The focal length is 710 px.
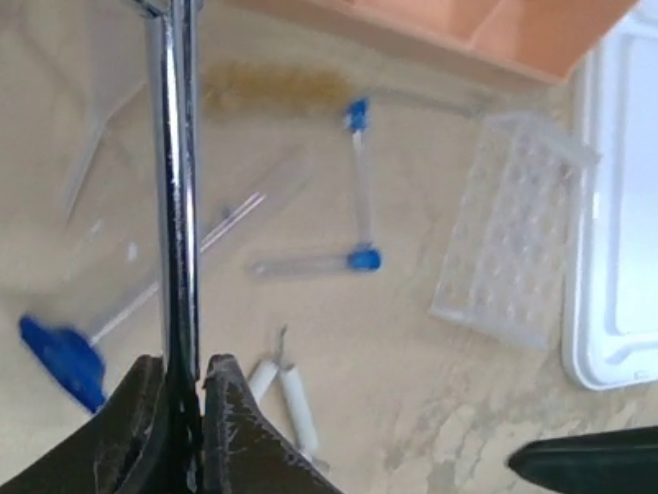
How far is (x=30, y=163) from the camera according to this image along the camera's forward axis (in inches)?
11.93

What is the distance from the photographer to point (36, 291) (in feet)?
1.01

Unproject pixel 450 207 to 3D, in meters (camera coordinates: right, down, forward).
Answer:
(0.074, -0.024, 0.457)

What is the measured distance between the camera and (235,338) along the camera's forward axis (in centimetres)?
37.2

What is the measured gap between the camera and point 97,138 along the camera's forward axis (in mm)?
320

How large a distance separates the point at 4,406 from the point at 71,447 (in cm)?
24.7

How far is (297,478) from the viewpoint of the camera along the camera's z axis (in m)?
0.08

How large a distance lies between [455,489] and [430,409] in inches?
2.48

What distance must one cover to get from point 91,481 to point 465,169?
40.7 cm

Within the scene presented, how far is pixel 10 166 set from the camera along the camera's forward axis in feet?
0.98

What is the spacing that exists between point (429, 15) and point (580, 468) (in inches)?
11.22

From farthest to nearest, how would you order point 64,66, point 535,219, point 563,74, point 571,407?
point 571,407, point 535,219, point 563,74, point 64,66

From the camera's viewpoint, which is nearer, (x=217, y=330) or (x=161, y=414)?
(x=161, y=414)

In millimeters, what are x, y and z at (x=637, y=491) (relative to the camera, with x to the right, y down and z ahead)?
(75, 61, 186)

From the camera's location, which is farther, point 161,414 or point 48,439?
point 48,439

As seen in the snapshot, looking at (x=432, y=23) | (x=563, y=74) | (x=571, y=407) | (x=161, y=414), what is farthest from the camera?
(x=571, y=407)

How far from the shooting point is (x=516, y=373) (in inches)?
19.88

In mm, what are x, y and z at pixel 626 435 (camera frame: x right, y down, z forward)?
(70, 45, 178)

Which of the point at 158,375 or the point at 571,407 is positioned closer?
the point at 158,375

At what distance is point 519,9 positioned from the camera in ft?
1.56

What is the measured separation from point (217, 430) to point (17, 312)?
24.3 centimetres

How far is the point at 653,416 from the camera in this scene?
60.5 cm

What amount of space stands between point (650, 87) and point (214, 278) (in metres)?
0.36
